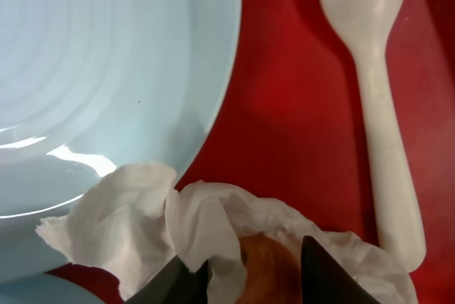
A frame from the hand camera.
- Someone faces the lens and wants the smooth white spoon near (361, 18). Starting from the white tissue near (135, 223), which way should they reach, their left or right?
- Left.
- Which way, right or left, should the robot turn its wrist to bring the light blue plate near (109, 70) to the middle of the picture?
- Left.
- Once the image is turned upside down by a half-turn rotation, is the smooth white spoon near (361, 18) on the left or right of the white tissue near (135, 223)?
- Left.
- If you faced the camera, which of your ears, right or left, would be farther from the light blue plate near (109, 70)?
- Left.
